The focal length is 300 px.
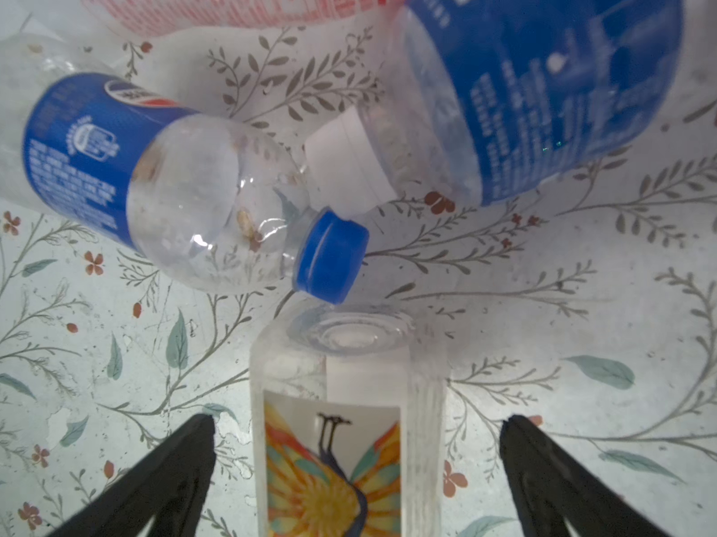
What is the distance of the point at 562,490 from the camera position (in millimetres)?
69

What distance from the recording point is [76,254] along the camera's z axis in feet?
0.570

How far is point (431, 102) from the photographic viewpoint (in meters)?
0.072

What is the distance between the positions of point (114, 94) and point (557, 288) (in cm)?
17.8

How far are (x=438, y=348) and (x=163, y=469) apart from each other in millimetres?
106

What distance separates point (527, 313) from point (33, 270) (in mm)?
272

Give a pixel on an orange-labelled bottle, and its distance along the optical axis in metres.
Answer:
(338, 419), 0.076 metres

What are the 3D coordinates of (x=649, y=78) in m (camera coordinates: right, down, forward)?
(0.063, -0.038, 0.063)

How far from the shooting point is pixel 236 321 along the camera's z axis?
157mm

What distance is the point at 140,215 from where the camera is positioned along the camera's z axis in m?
0.095

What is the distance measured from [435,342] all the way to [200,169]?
0.113 metres

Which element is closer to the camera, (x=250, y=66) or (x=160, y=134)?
(x=160, y=134)

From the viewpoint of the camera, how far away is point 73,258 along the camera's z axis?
17.5 centimetres

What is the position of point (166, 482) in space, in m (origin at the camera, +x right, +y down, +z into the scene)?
(-0.046, 0.048, 0.073)

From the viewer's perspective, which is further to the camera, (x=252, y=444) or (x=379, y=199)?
(x=252, y=444)

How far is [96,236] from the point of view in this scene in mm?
170

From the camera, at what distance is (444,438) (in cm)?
14.2

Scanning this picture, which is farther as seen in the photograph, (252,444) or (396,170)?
(252,444)
